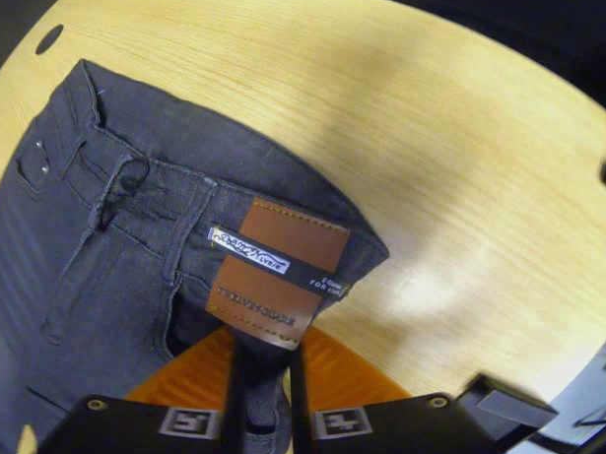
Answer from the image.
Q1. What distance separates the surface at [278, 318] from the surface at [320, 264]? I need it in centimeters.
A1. 3.1 cm.

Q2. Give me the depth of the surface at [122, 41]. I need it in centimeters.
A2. 22.1 cm.

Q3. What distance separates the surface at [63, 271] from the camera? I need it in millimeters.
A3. 189 mm.

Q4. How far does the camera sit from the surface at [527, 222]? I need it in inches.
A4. 6.1 in.

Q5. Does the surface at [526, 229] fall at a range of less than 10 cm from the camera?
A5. No.

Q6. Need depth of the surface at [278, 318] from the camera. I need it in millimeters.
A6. 126 mm.

